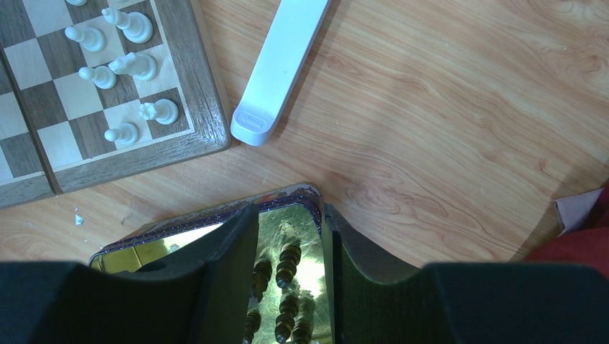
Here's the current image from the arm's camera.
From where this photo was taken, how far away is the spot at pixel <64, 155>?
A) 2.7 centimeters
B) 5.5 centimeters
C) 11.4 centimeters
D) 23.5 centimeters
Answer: D
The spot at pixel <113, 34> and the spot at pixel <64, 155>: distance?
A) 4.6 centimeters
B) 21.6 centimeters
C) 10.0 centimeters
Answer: C
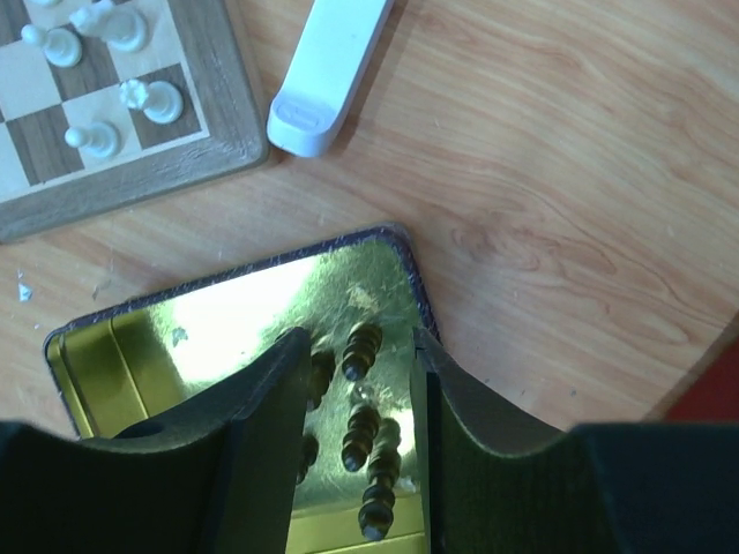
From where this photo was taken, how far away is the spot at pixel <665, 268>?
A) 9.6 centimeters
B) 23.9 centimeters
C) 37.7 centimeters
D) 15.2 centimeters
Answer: B
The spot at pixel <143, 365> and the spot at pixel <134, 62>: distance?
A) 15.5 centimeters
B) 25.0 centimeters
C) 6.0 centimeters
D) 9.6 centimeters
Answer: A
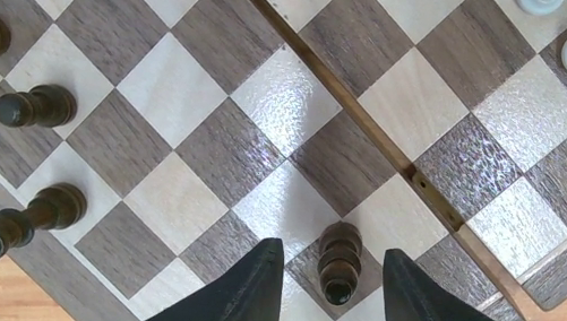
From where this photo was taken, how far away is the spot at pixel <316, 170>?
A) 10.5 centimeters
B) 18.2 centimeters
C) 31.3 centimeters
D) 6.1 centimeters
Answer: B
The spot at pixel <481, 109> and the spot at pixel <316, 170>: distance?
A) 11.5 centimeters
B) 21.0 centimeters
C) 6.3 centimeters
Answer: C
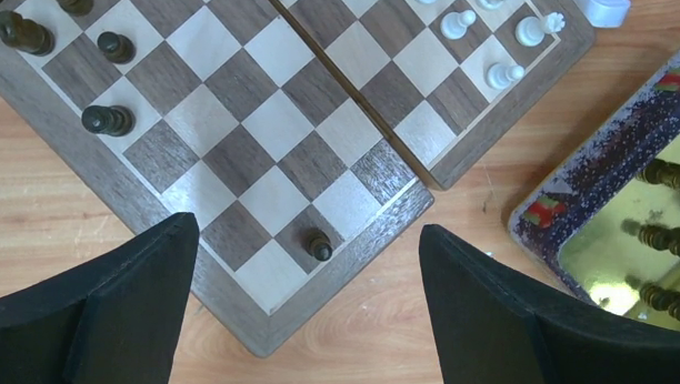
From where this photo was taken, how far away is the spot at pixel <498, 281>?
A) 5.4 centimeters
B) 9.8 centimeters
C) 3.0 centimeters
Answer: B
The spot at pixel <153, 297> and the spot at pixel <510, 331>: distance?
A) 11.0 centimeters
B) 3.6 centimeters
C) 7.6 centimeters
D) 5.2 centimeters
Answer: C
